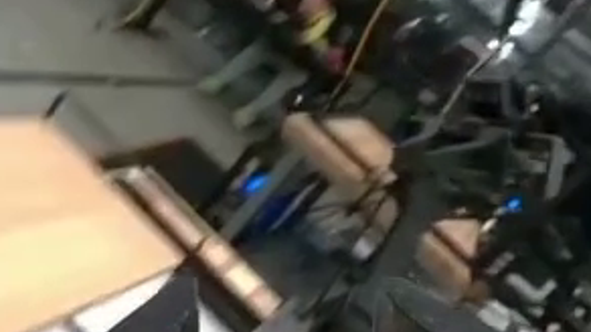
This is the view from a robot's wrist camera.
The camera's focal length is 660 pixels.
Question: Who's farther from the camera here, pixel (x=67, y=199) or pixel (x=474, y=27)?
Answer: pixel (x=474, y=27)

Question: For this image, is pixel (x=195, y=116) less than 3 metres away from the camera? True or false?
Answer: false

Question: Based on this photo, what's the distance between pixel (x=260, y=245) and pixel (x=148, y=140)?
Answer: ~0.84 metres

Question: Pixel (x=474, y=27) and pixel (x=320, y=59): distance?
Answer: ~0.99 metres

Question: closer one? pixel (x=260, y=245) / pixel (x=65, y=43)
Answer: pixel (x=260, y=245)

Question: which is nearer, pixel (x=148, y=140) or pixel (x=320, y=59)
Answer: pixel (x=148, y=140)

